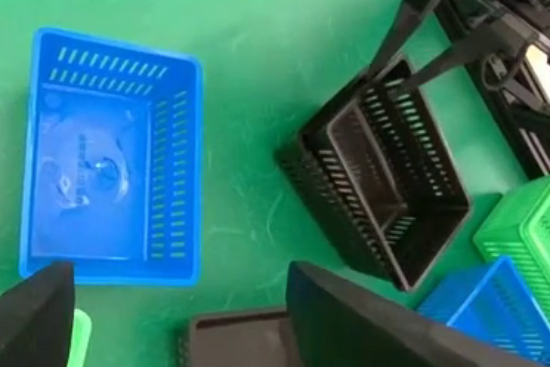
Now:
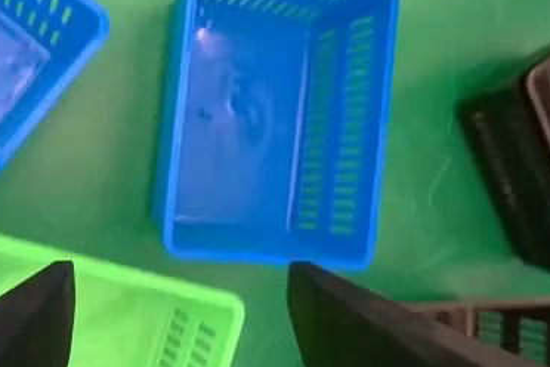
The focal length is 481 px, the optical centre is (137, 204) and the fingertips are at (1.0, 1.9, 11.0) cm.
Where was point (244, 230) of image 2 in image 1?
[105, 262]
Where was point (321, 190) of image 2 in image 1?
[164, 226]
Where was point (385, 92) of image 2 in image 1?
[197, 146]
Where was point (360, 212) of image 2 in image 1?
[187, 240]
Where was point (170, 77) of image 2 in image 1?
[27, 143]
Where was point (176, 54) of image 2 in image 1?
[30, 125]
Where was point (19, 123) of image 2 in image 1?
out of view
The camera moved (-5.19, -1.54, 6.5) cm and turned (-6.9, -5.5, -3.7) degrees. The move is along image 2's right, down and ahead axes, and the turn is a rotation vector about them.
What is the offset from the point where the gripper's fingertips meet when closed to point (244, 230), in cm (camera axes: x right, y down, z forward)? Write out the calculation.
Match in image 1: (105, 262)
Lens distortion: small
Without the rotation = (105, 262) rotated by (6.9, 5.5, 3.7) degrees = (150, 203)
Disparity in x = 150 - 244 = -94 px
Pixels from centre = 150 - 137 = 13 px
Depth = (focal length × move right - pixels from centre × move ahead) / disparity = (481 × (-5.19) - 13 × 6.5) / (-94) = (-2496.39 - 84.5) / (-94) = -2580.89 / (-94) = 27.5 cm
Right of the camera = (x - centre x) × depth / focal length = (244 - 137) × 27.5 / 481 = 6.1 cm
Down from the camera = (y - centre y) × depth / focal length = (230 - 204) × 27.5 / 481 = 1.5 cm
Offset = (right, down, depth) - fingertips = (6.1, 1.5, 27.5) - (1.0, 1.9, 11.0) = (5.1, -0.4, 16.5) cm
Between the fingers? no
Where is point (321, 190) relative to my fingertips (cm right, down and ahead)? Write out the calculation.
Match in image 1: (164, 226)
Lens distortion: small
Without the rotation = (164, 226) rotated by (6.9, 5.5, 3.7) degrees = (211, 171)
Disparity in x = 211 - 321 = -110 px
Pixels from centre = 211 - 137 = 74 px
Depth = (focal length × move right - pixels from centre × move ahead) / disparity = (481 × (-5.19) - 74 × 6.5) / (-110) = (-2496.39 - 481) / (-110) = -2977.39 / (-110) = 27.1 cm
Right of the camera = (x - centre x) × depth / focal length = (321 - 137) × 27.1 / 481 = 10.4 cm
Down from the camera = (y - centre y) × depth / focal length = (190 - 204) × 27.1 / 481 = -0.8 cm
Offset = (right, down, depth) - fingertips = (10.4, -0.8, 27.1) - (1.0, 1.9, 11.0) = (9.4, -2.7, 16.1) cm
Between the fingers? no
